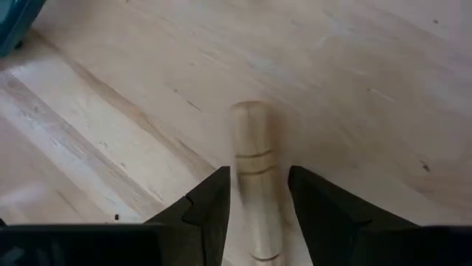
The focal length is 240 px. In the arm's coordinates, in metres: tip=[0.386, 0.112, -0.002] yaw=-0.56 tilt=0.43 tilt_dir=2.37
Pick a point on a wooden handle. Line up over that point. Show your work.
Wooden handle: pixel (254, 156)
Going straight down, the gripper lands at: (260, 174)
Error right in the picture: about -0.001 m
Error up in the picture: about 0.010 m
Picture right, in the arm's axes = (cos(yaw), sin(yaw)) = (cos(-0.56), sin(-0.56)) = (0.847, -0.531)
Picture up, in the arm's axes = (-sin(yaw), cos(yaw)) = (0.531, 0.847)
Move = error right * picture right + error up * picture up = -0.001 * (0.847, -0.531) + 0.010 * (0.531, 0.847) = (0.004, 0.009) m
Goal = tip + move = (0.386, 0.112) + (0.004, 0.009) = (0.390, 0.121) m
Length of the move = sqrt(0.004^2 + 0.009^2) = 0.010 m
Already lined up (within 0.02 m)? 0.010 < 0.02, so yes
